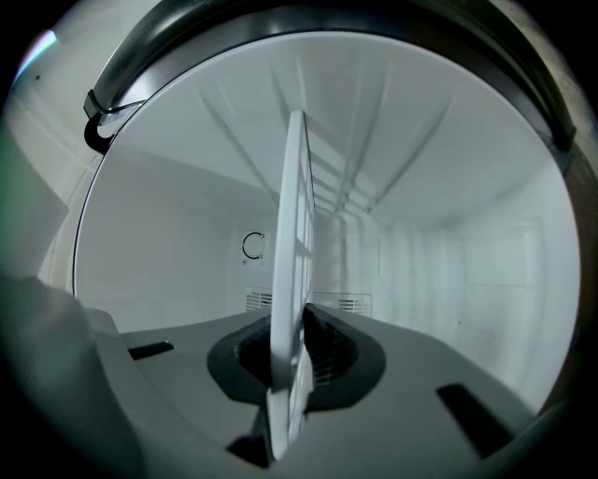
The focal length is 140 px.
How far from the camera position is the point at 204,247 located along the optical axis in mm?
182

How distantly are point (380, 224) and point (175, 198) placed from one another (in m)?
0.296

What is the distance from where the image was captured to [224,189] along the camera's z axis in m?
0.150

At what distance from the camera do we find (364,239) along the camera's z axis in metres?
0.212

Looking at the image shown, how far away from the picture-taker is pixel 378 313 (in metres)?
0.190

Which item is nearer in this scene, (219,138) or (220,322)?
(220,322)

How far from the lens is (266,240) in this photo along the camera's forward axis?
0.227m

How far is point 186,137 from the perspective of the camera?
0.290 ft

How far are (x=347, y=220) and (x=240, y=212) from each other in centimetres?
17.0

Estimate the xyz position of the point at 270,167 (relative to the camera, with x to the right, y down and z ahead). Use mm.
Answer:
(-28, -64, 125)

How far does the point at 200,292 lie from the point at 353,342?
0.676ft

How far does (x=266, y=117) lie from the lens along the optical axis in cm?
6.6

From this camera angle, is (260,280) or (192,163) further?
(260,280)

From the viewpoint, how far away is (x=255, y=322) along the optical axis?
0.227 feet

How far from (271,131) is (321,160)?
0.049 meters

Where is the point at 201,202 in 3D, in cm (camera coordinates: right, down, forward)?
(-13.1, -4.4, 16.4)

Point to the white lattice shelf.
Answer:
(296, 235)

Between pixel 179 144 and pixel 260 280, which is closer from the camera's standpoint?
pixel 179 144
